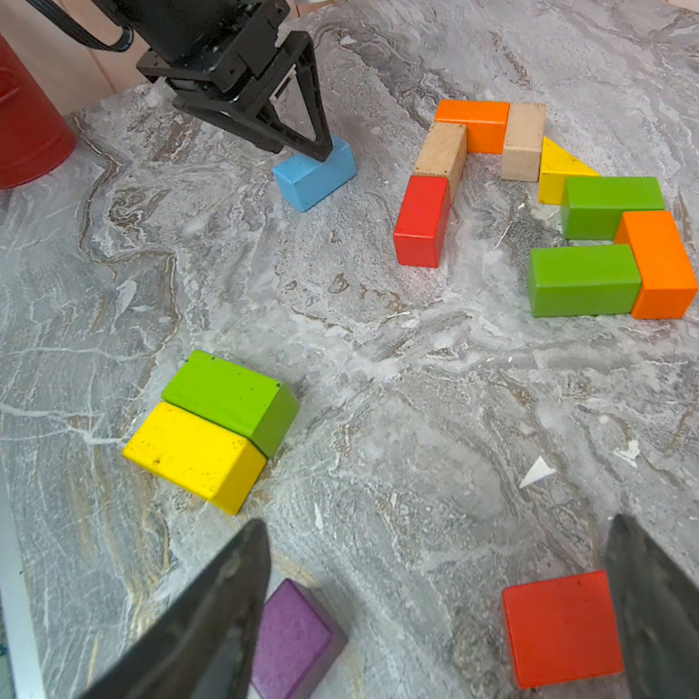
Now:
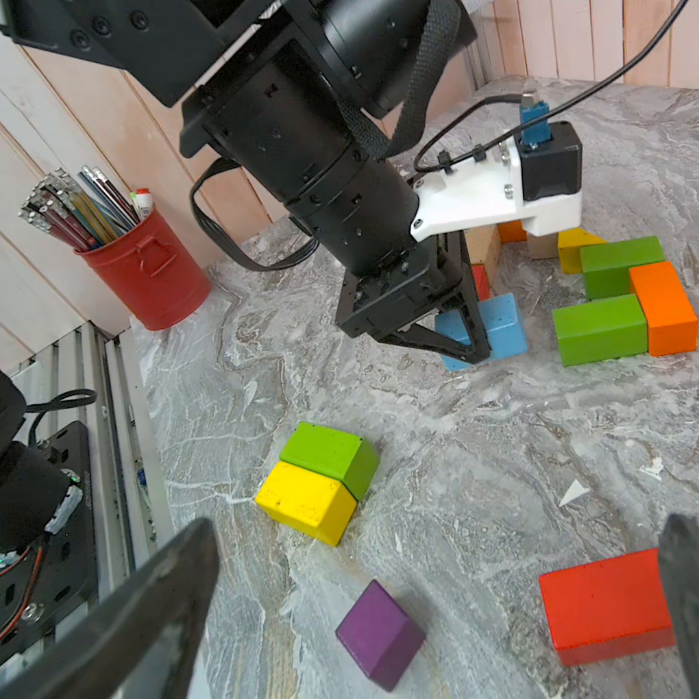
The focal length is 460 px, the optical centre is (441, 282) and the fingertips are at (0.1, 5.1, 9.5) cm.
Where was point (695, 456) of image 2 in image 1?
[675, 443]
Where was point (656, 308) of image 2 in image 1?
[653, 266]
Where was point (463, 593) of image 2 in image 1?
[398, 587]
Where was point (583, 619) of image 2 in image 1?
[556, 649]
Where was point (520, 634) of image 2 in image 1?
[465, 642]
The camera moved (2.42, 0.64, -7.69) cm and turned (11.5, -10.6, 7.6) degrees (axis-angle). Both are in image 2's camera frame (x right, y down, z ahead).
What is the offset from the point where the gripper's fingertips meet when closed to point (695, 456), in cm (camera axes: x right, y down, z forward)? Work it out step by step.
In image 1: (675, 443)
Lens distortion: small
Corrected for the turn = (675, 443) rotated by (-11.5, 10.6, -7.6) degrees = (859, 539)
Parallax in x = 859 − 695 = 164 px
Pixels from centre = 859 − 441 = 418 px
Depth = (focal length × move right − pixels from centre × move ahead) ÷ parallax = (460 × 2.42 − 418 × (-7.69)) ÷ 164 = (1113.2 − (-3214.42)) ÷ 164 = 4327.62 ÷ 164 = 26.4 cm
Right of the camera ≈ 14.7 cm
Down from the camera ≈ 9.3 cm
From the fingertips = (right, down, depth) − fingertips = (14.7, 9.3, 26.4) − (0.1, 5.1, 9.5) = (14.6, 4.2, 16.9) cm
Is that point where the fingertips would close? no
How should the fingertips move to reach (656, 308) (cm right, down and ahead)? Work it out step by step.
In image 1: (653, 266)
Lens distortion: small
Corrected for the turn = (653, 266) rotated by (-11.5, 10.6, -7.6) degrees = (771, 325)
Parallax in x = 771 − 656 = 115 px
Pixels from centre = 771 − 441 = 330 px
Depth = (focal length × move right − pixels from centre × move ahead) ÷ parallax = (460 × 2.42 − 330 × (-7.69)) ÷ 115 = (1113.2 − (-2537.7)) ÷ 115 = 3650.9 ÷ 115 = 31.7 cm
Right of the camera = (x − centre x) × depth ÷ focal length = (656 − 441) × 31.7 ÷ 460 = 14.8 cm
Down from the camera = (y − centre y) × depth ÷ focal length = (308 − 282) × 31.7 ÷ 460 = 1.8 cm
From the fingertips = (right, down, depth) − fingertips = (14.8, 1.8, 31.7) − (0.1, 5.1, 9.5) = (14.7, -3.3, 22.2) cm
Is that point where the fingertips would close? no
